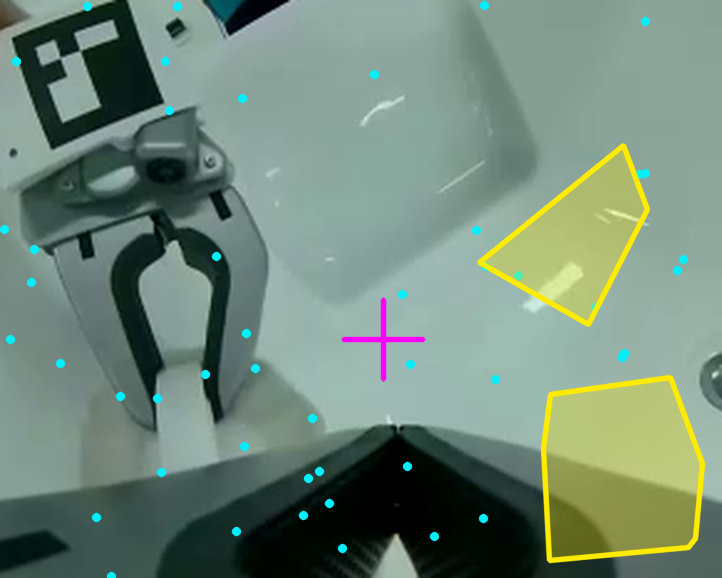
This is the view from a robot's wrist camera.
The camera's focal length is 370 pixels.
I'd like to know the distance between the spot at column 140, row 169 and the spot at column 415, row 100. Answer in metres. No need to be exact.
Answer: Looks like 0.61 metres.
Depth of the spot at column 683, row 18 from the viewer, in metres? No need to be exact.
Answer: Maybe 0.21 metres.
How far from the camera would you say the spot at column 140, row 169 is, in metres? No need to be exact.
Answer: Roughly 0.15 metres.
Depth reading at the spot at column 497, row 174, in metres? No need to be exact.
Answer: 0.63 metres from the camera.
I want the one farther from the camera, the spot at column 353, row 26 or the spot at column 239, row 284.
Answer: The spot at column 353, row 26, I'd say.
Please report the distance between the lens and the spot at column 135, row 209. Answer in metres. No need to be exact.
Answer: About 0.17 metres from the camera.
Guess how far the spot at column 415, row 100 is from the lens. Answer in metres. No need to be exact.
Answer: About 0.65 metres from the camera.
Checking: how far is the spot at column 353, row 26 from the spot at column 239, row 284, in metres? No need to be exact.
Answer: Around 0.63 metres, point to point.
